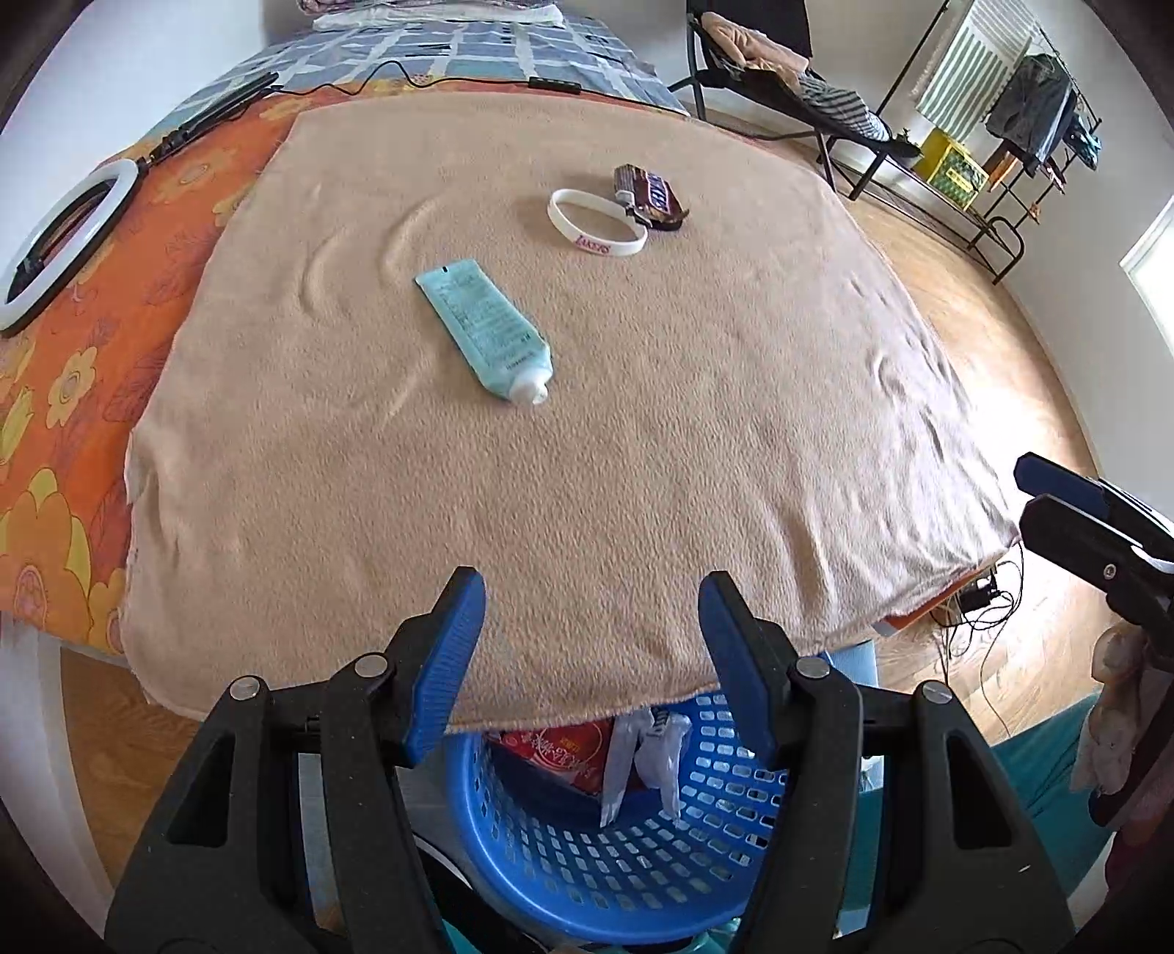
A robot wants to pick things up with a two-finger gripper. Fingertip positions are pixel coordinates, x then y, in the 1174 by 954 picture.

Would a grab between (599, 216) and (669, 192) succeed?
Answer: Yes

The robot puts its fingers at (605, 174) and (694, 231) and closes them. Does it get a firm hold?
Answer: Yes

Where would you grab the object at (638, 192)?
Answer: [[600, 176], [682, 236]]

